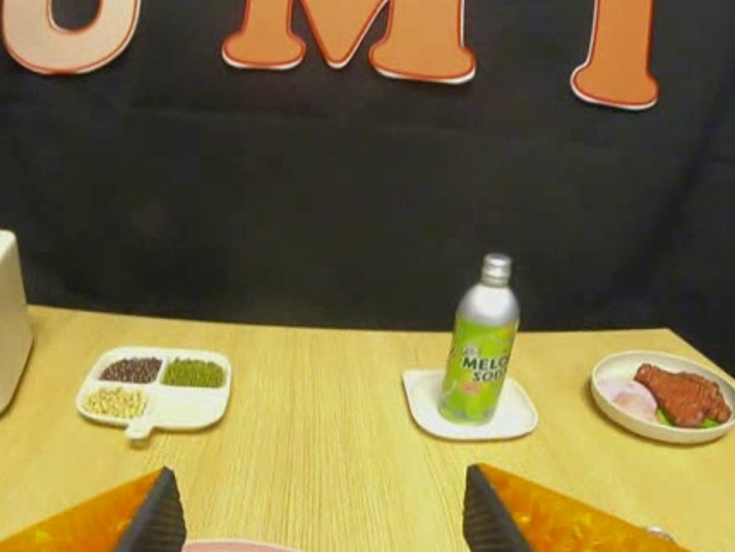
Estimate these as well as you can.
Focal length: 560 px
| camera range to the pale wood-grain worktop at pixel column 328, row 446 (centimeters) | 49 |
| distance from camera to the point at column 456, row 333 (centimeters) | 52 |
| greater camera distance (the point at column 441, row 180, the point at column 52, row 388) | point at column 441, row 180 |
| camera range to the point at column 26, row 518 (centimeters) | 34 |
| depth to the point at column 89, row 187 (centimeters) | 75 |
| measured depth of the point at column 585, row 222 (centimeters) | 82 |
